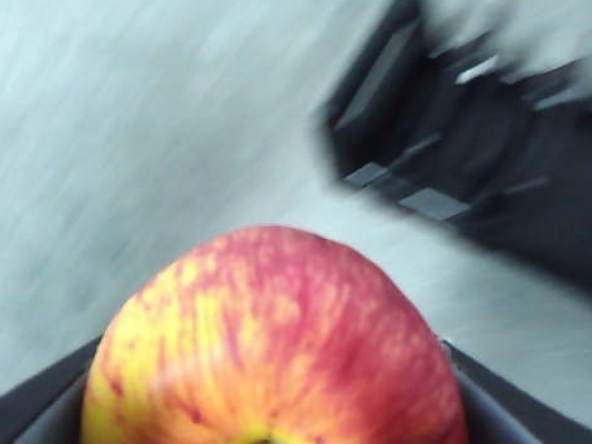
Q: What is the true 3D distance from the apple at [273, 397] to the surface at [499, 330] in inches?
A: about 10.1 inches
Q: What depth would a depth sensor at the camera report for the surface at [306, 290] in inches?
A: about 3.4 inches
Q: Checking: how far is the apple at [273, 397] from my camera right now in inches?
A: about 3.2 inches
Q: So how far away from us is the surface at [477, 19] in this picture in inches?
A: about 15.3 inches
